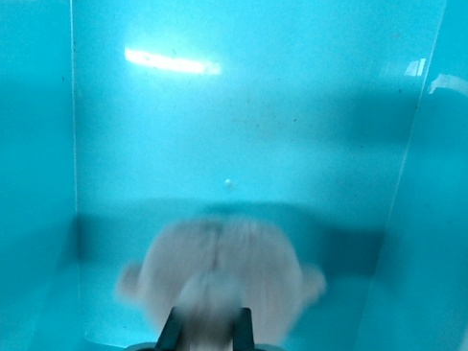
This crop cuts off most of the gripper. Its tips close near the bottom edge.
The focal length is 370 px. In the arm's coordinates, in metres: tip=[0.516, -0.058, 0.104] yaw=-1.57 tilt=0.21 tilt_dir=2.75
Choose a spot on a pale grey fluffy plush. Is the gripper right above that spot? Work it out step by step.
Pale grey fluffy plush: at (212, 266)
Spot straight below the gripper: (209, 343)
Gap right in the picture ~ -0.002 m
Gap up in the picture ~ 0.022 m
Picture right, in the arm's axes = (cos(yaw), sin(yaw)) = (cos(-1.57), sin(-1.57)) = (0.001, -1.000)
Picture up, in the arm's axes = (-sin(yaw), cos(yaw)) = (1.000, 0.001)
Move = gap right * picture right + gap up * picture up = -0.002 * (0.001, -1.000) + 0.022 * (1.000, 0.001) = (0.022, 0.002) m
Goal = tip + move = (0.516, -0.058) + (0.022, 0.002) = (0.538, -0.056) m
Length of the move = sqrt(0.022**2 + 0.002**2) = 0.022 m
Lined up (within 0.02 m)? 0.022 >= 0.02, so no
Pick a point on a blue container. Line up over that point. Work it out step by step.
Blue container: at (352, 107)
Spot straight below the gripper: (209, 343)
Gap right in the picture ~ 0.078 m
Gap up in the picture ~ 0.096 m
Picture right, in the arm's axes = (cos(yaw), sin(yaw)) = (cos(-1.57), sin(-1.57)) = (0.001, -1.000)
Picture up, in the arm's axes = (-sin(yaw), cos(yaw)) = (1.000, 0.001)
Move = gap right * picture right + gap up * picture up = 0.078 * (0.001, -1.000) + 0.096 * (1.000, 0.001) = (0.096, -0.078) m
Goal = tip + move = (0.516, -0.058) + (0.096, -0.078) = (0.612, -0.136) m
Length of the move = sqrt(0.096**2 + (-0.078)**2) = 0.124 m
Lined up already (within 0.02 m)? 0.124 >= 0.02, so no
